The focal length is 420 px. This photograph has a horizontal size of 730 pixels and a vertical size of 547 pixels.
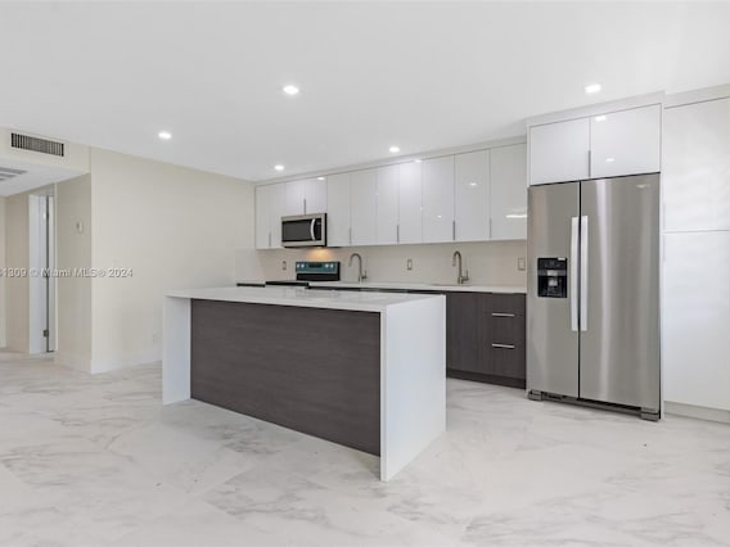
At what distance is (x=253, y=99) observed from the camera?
10.3ft

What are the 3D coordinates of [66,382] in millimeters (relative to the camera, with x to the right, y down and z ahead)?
(-2807, 1022, 4069)

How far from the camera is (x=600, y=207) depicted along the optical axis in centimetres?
308

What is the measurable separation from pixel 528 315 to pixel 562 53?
1.94 m

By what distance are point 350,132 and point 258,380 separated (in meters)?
2.31

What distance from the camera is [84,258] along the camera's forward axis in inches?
176

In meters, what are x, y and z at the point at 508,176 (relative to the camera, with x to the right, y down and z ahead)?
(1.38, -0.93, 4.01)

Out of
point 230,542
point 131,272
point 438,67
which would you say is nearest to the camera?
point 230,542

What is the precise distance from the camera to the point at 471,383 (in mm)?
3995

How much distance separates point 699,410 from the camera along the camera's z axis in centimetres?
295

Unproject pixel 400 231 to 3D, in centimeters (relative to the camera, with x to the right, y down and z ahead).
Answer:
(40, -47, 472)

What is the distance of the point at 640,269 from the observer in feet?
9.66

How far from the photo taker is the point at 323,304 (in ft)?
7.84

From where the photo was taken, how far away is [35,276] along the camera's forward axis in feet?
18.0

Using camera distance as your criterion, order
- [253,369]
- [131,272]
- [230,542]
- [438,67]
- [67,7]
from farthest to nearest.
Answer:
[131,272] > [253,369] > [438,67] > [67,7] > [230,542]

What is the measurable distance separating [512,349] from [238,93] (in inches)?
119

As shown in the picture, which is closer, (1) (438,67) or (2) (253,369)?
(1) (438,67)

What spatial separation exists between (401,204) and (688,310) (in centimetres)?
279

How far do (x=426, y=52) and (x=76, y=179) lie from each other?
160 inches

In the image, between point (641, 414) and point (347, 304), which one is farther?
point (641, 414)

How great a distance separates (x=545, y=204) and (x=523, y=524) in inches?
94.4

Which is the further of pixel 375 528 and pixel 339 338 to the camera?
pixel 339 338

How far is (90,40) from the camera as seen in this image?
2335mm
